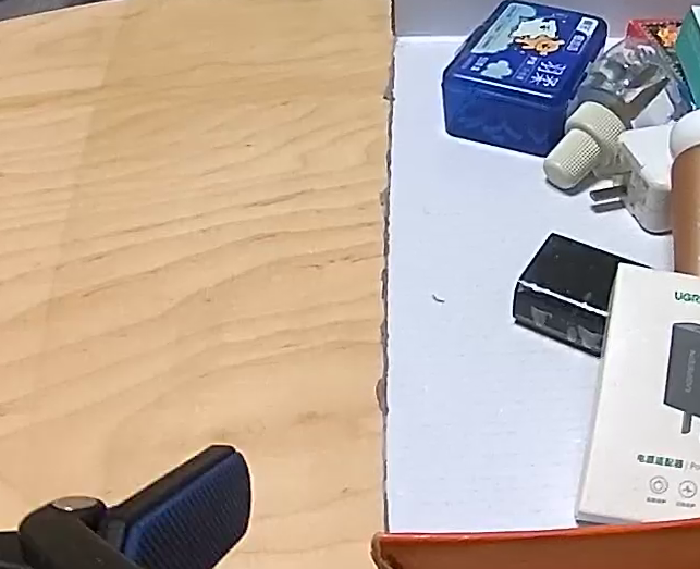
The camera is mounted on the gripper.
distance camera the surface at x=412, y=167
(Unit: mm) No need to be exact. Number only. 359
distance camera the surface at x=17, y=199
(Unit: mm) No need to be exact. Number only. 372
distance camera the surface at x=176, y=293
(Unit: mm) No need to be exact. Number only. 320
